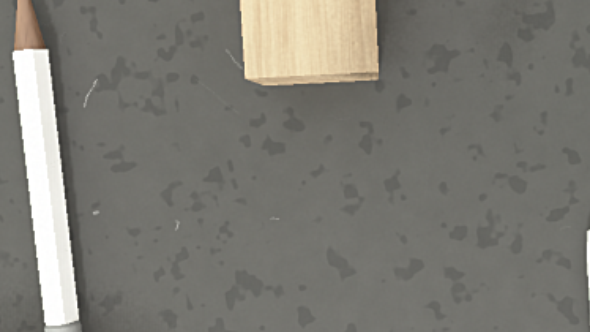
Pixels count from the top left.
> Find the depth of pixel column 85, row 217.
1. 0.227 m
2. 0.105 m
1
> Between pixel column 85, row 217 and the pencil at pixel column 46, row 185, how far is it, in m?
0.015 m
> How far does the camera sit from the pencil at pixel column 46, row 185?
1. 0.314 m
2. 0.152 m
3. 0.218 m
3
> Report the depth value at pixel column 450, row 282.
1. 0.108 m
2. 0.153 m
3. 0.217 m
3
> How far does pixel column 316, row 169 lie from the point of view of this shot?
1. 0.219 m
2. 2.064 m
3. 0.978 m
4. 0.463 m
1
